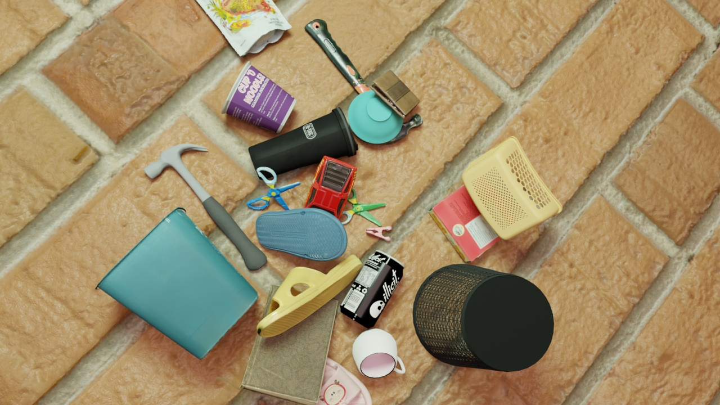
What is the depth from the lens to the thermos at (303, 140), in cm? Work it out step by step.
Opposite edges: (254, 167), (349, 126)
Real size parallel to the image plane: about 21.6 cm
Size in pixels = sqrt((349 - 254)^2 + (167 - 126)^2) = 103 px
Focal length: about 520 px
Distance from the camera = focal length * real size / size in pixels = 520 * 21.6 / 103 = 109.0 cm
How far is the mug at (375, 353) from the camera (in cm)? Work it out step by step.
Opposite edges: (353, 358), (400, 358)
Real size parallel to the image plane: about 9.5 cm
Size in pixels = 400 - 353 = 47 px
Distance from the camera = focal length * real size / size in pixels = 520 * 9.5 / 47 = 105.1 cm
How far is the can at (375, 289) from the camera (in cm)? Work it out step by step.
Opposite edges: (390, 256), (353, 320)
Real size parallel to the image plane: about 15.2 cm
Size in pixels = sqrt((390 - 353)^2 + (320 - 256)^2) = 74 px
Distance from the camera = focal length * real size / size in pixels = 520 * 15.2 / 74 = 106.8 cm
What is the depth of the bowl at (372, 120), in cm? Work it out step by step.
Opposite edges: (352, 100), (393, 139)
Real size parallel to the image plane: about 12.0 cm
Size in pixels = sqrt((393 - 352)^2 + (139 - 100)^2) = 57 px
Distance from the camera = focal length * real size / size in pixels = 520 * 12.0 / 57 = 109.5 cm
